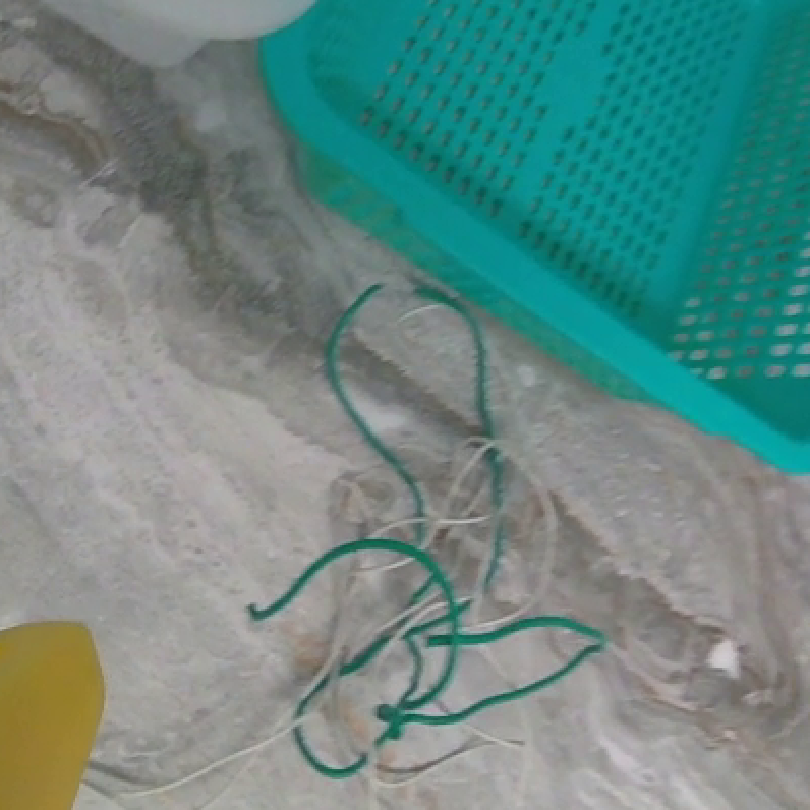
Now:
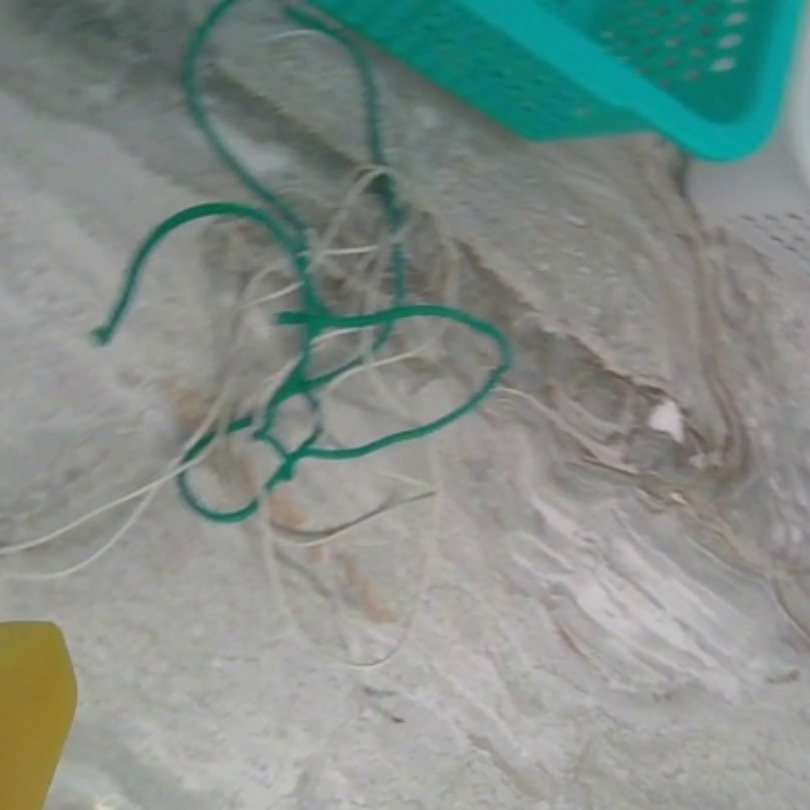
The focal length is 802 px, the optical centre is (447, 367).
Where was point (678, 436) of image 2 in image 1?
[734, 674]
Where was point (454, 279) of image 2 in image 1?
[542, 527]
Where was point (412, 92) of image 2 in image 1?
[515, 353]
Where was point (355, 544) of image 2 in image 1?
[438, 781]
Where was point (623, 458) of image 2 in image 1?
[683, 696]
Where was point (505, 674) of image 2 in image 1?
out of view
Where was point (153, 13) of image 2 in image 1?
[304, 289]
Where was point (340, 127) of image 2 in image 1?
[453, 387]
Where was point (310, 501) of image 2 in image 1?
[401, 740]
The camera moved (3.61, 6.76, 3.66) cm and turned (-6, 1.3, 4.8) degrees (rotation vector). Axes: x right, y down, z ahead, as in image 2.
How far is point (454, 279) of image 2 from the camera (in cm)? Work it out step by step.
Match in image 1: (542, 527)
Lens distortion: small
Without the rotation = (542, 527) rotated by (6, -1.3, -4.8) degrees = (532, 433)
Parallax in y = 433 − 279 = 154 px
Pixels from centre = 433 − 367 = 66 px
Depth = (focal length × move down − pixels from centre × move ahead) / parallax = (802 × 6.76 − 66 × 3.66) / 154 = (5421.52 − 241.56) / 154 = 5179.96 / 154 = 33.6 cm
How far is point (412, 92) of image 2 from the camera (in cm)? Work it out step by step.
Match in image 1: (515, 353)
Lens distortion: small
Without the rotation = (515, 353) rotated by (6, -1.3, -4.8) degrees = (492, 264)
Parallax in y = 264 − 92 = 172 px
Pixels from centre = 264 − 367 = -103 px
Depth = (focal length × move down − pixels from centre × move ahead) / parallax = (802 × 6.76 − (-103) × 3.66) / 172 = (5421.52 − (-376.98)) / 172 = 5798.5 / 172 = 33.7 cm
